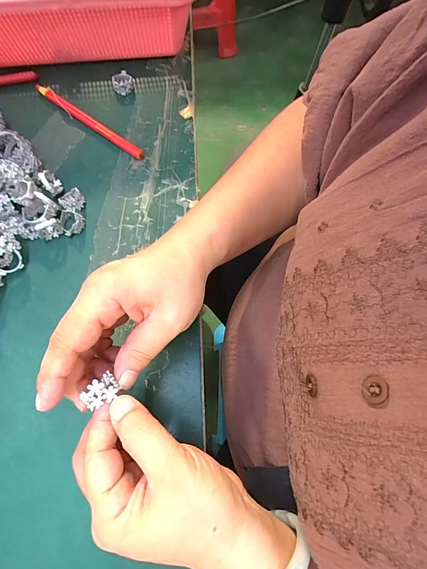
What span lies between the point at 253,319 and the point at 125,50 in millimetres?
313

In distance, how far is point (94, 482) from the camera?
179 mm

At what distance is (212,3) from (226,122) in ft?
1.284

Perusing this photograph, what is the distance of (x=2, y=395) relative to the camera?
0.873 feet

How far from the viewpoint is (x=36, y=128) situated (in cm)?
34.1

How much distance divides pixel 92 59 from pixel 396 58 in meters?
0.316

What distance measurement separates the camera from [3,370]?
0.272m

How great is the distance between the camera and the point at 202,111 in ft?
4.119

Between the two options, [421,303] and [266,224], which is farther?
[266,224]

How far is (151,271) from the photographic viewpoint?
7.87 inches

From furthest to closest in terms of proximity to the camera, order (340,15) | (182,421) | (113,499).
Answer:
(340,15)
(182,421)
(113,499)

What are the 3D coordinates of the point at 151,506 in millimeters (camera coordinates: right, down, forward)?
(-31, 113, 170)

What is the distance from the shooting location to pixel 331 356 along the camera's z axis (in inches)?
6.97

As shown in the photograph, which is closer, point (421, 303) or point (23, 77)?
point (421, 303)

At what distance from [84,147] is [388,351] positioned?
1.071 feet

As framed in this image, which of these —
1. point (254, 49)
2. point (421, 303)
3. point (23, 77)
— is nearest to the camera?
point (421, 303)

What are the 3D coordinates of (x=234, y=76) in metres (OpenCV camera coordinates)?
(0.089, -0.889, 1.423)

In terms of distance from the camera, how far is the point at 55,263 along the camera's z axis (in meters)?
0.301

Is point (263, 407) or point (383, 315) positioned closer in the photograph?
point (383, 315)

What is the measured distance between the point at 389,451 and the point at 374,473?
0.013m

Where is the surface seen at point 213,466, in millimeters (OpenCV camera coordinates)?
(0, 102, 186)

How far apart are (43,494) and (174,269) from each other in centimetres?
19.8

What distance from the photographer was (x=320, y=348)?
18.5 cm
